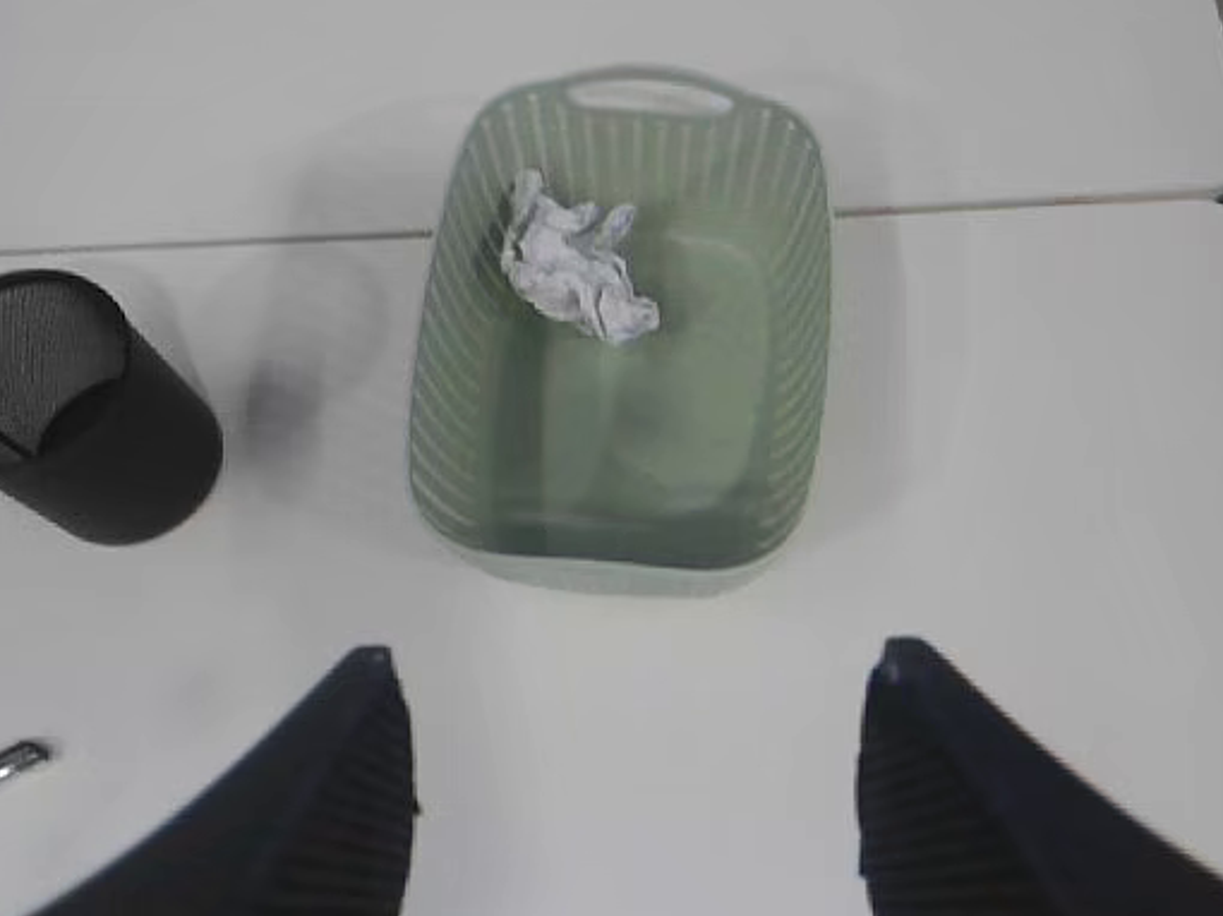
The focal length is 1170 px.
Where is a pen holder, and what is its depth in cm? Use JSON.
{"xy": [39, 392], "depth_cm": 50.8}
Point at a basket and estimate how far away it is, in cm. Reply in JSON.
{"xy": [581, 463], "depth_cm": 52.2}
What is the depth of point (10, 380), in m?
0.489
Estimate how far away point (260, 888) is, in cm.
7.6
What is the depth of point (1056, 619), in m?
0.493
